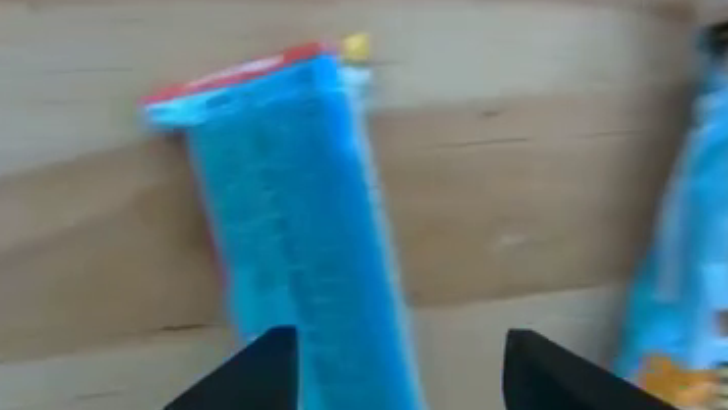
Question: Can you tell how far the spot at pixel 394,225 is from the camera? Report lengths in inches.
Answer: 5.4 in

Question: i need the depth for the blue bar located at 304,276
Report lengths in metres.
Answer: 0.121 m

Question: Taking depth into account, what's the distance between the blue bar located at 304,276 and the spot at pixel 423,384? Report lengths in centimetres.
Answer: 4.4 cm

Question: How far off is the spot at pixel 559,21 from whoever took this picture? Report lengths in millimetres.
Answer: 134 mm

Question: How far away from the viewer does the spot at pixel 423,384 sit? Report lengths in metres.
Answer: 0.146 m

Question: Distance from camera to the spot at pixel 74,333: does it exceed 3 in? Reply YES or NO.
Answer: YES

